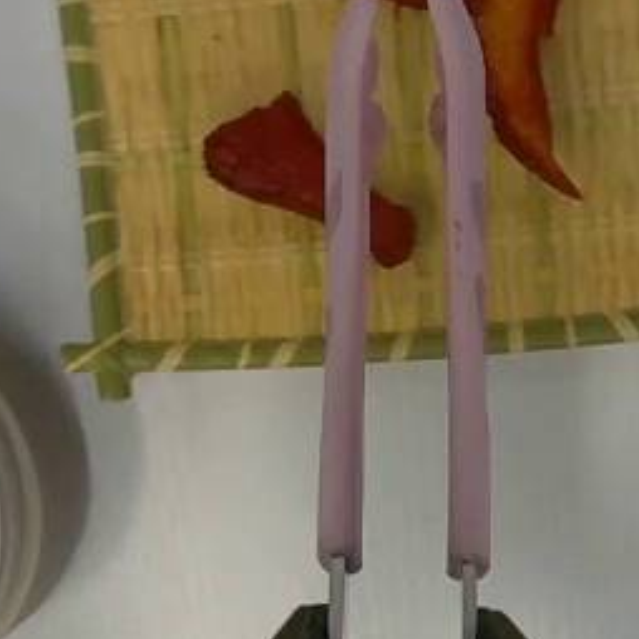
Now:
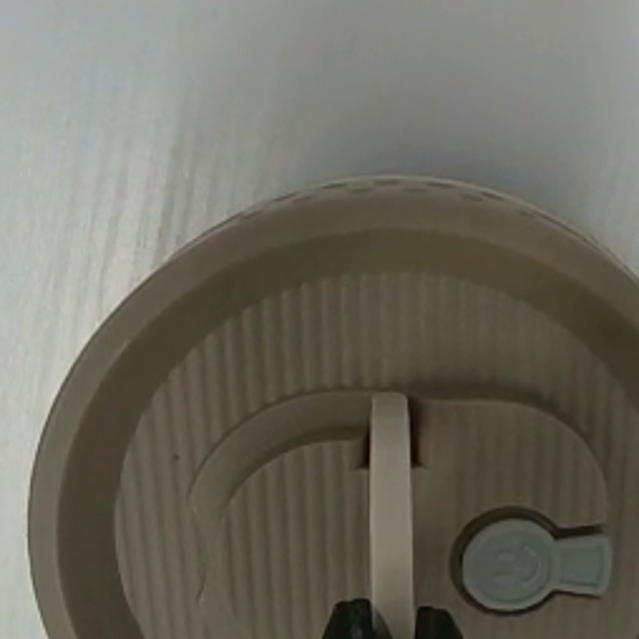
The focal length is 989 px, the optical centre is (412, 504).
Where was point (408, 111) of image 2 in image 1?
out of view
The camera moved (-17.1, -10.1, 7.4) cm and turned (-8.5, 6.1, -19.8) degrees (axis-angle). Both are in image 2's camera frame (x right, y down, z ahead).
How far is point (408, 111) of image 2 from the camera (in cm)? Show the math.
In image 1: out of view, so can't triangulate
Depth by eye ≈ 19.7 cm
